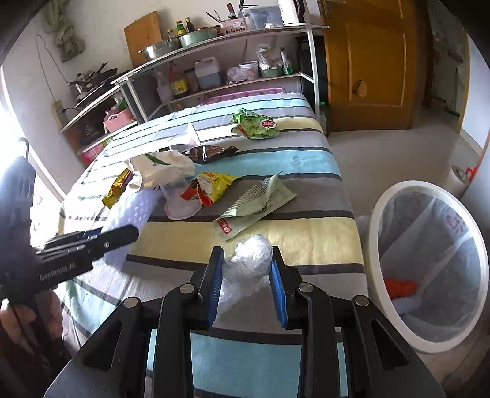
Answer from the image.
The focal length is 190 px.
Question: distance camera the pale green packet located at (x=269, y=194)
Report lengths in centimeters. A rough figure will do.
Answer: About 17 centimeters from the camera.

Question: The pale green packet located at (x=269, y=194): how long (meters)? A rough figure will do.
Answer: around 0.08 meters

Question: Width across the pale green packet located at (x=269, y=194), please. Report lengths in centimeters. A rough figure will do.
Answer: Approximately 3 centimeters.

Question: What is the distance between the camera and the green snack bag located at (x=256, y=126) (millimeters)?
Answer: Estimated at 241 millimeters.

